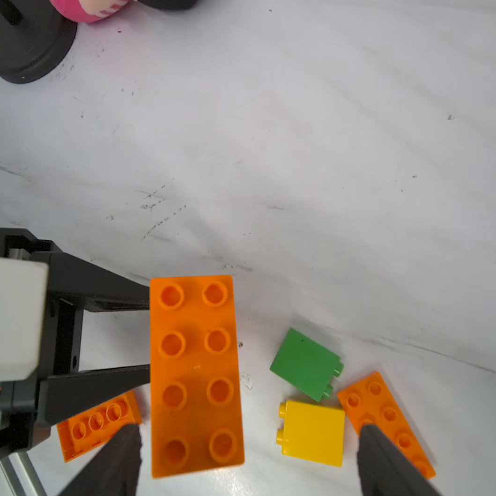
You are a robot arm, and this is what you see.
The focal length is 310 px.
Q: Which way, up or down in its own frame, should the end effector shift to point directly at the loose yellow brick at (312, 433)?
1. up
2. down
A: 2. down
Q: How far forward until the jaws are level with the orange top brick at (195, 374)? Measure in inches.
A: 0.8 in.
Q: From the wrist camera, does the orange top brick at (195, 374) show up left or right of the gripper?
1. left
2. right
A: 1. left
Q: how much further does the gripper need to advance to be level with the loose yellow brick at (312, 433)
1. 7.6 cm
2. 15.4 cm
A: 1. 7.6 cm
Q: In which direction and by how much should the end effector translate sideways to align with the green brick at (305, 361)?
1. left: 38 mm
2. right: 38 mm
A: 2. right: 38 mm
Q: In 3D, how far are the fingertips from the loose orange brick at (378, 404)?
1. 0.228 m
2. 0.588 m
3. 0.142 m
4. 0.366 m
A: 3. 0.142 m
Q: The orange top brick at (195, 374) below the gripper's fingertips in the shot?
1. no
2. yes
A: 1. no
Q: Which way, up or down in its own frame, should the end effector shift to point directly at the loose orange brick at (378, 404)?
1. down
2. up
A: 1. down
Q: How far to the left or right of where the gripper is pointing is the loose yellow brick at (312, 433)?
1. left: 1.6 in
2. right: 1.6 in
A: 2. right: 1.6 in
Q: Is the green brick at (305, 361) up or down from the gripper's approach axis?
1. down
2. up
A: 1. down
